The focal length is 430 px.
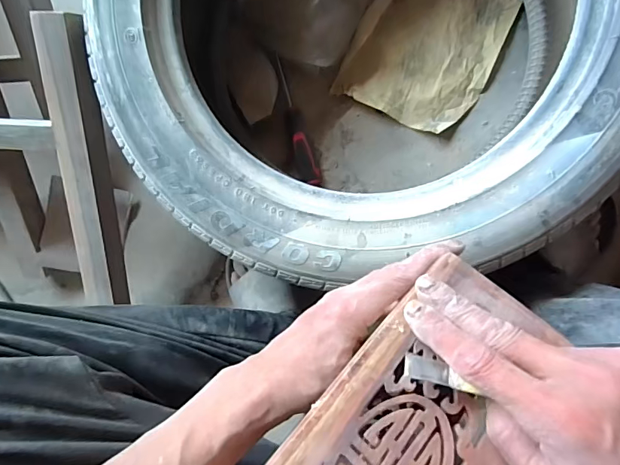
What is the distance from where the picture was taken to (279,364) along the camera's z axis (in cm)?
28.8

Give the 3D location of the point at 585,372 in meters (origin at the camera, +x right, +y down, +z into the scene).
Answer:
(0.123, 0.063, 0.195)

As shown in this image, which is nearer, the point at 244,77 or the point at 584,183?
the point at 584,183

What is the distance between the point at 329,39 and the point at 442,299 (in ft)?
1.425

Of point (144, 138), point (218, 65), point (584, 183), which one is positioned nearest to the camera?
point (584, 183)

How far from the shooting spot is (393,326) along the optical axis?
257mm

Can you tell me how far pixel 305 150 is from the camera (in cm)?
61.3

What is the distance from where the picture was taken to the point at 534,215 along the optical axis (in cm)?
39.4

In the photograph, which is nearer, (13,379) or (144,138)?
(13,379)

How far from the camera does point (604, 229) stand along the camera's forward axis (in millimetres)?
561

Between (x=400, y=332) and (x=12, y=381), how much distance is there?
24.4 centimetres

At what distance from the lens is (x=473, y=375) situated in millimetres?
216

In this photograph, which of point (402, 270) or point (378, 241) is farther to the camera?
point (378, 241)

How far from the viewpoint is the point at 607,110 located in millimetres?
384

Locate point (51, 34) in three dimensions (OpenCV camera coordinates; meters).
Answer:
(-0.278, -0.212, 0.463)

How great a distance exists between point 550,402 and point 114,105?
0.451m

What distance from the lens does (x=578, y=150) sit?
0.388 meters

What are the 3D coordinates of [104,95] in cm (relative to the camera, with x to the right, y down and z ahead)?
(-21.6, -14.4, 45.4)

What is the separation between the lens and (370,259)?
415mm

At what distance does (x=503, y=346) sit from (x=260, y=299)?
391 millimetres

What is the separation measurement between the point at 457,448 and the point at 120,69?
0.442 metres

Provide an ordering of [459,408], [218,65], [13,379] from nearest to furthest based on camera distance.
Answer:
[459,408] < [13,379] < [218,65]

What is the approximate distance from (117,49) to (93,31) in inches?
1.55
